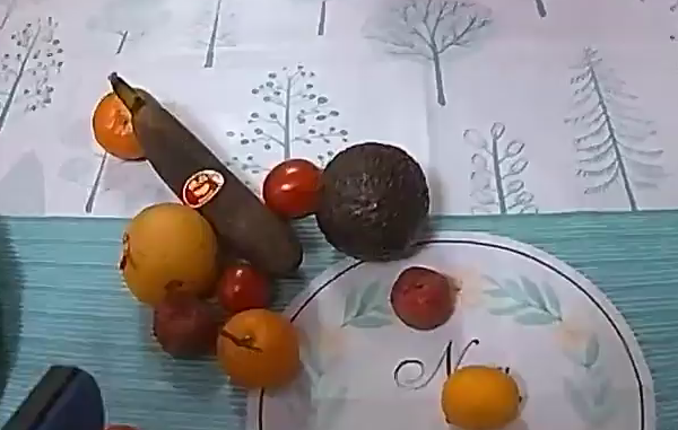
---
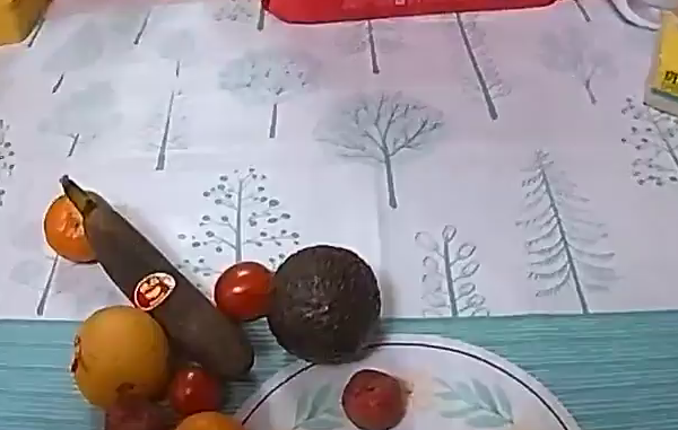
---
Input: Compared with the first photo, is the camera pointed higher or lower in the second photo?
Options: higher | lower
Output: higher
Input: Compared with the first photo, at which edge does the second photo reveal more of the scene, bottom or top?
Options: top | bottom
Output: top
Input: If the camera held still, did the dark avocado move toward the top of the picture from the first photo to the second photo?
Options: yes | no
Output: no
